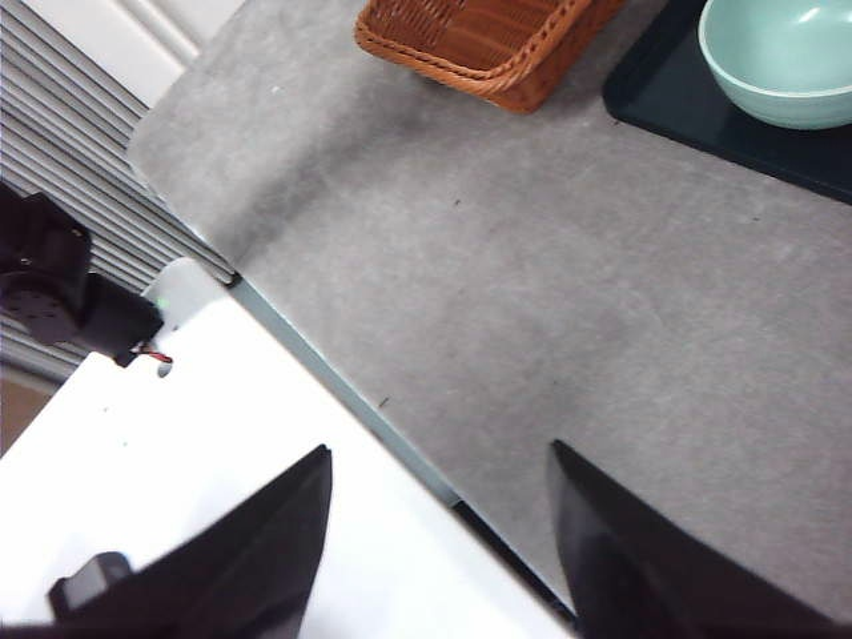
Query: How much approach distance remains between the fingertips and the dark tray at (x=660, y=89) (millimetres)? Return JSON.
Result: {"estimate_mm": 323}
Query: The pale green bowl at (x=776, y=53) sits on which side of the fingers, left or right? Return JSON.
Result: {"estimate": "right"}
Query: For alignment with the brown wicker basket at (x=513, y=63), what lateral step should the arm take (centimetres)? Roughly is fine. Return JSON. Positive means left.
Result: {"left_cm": -5}
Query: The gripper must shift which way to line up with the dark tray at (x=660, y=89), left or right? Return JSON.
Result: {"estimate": "right"}
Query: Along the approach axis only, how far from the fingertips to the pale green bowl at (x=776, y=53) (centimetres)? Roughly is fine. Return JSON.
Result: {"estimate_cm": 29}
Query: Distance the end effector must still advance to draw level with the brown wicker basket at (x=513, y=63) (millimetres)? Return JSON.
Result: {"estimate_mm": 313}
